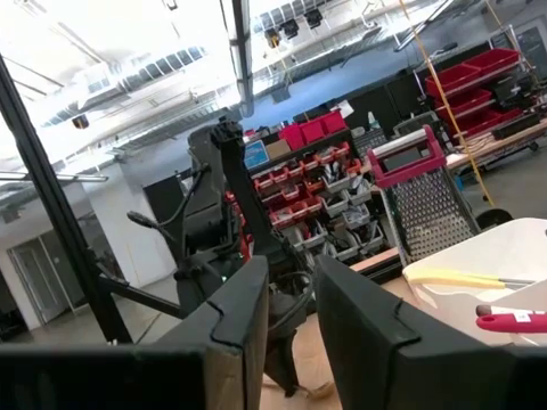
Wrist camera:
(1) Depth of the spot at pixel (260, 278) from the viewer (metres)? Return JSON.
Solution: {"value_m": 0.086}
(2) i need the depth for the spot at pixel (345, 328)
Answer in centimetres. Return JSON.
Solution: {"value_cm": 8.0}
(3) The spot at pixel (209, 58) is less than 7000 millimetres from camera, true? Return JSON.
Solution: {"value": true}
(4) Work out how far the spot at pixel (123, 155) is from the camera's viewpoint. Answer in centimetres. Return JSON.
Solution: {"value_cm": 473.7}
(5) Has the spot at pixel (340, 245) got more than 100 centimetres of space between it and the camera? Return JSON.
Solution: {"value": true}
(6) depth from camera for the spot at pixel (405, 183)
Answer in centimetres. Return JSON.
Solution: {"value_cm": 62.4}
